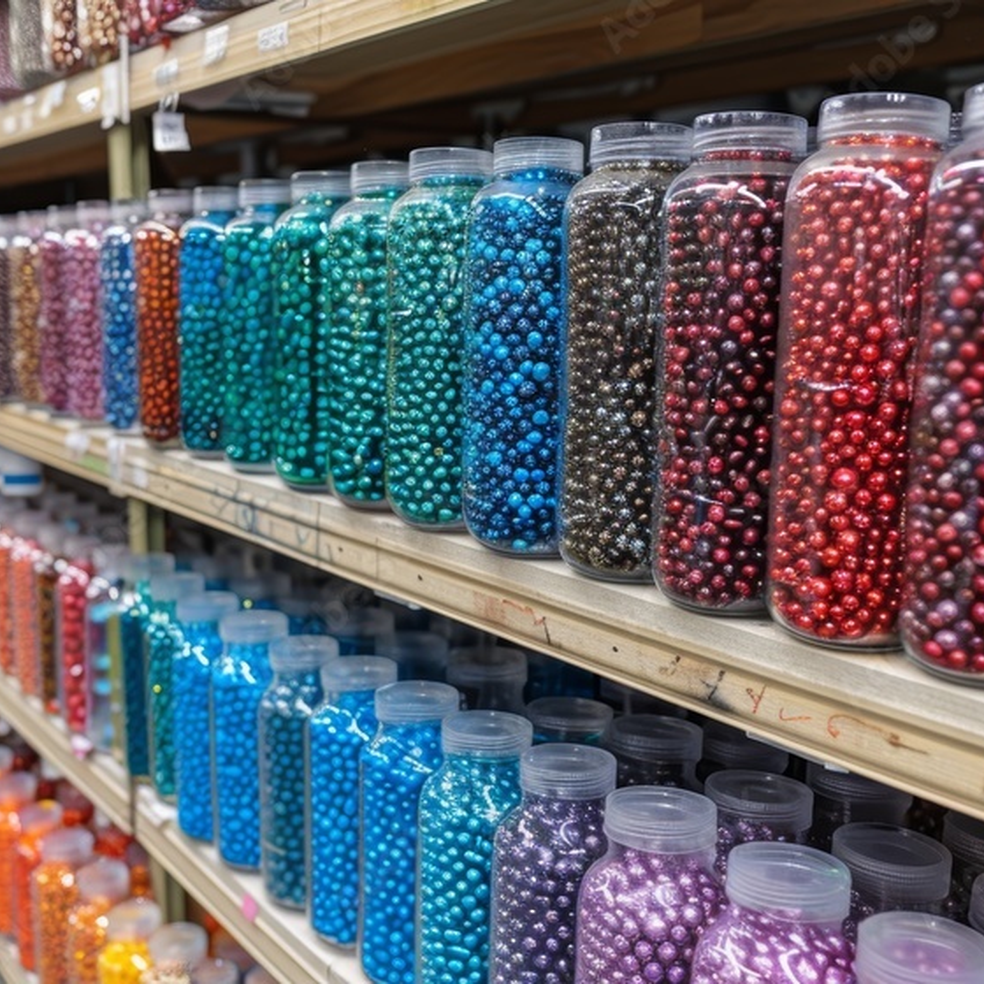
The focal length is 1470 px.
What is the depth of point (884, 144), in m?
0.480
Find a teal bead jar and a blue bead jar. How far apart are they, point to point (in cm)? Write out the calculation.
Teal bead jar: at (429, 334), depth ≈ 65.9 cm
Blue bead jar: at (517, 345), depth ≈ 61.1 cm
Offset across the image ≈ 4.1 cm
Depth offset = 65.9 - 61.1 = 4.8 cm
Total distance = sqrt(offset across the image^2 + depth offset^2) = sqrt(4.1^2 + 4.8^2) = 6.3 cm
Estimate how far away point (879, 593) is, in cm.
48.6
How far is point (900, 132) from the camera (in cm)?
48.1
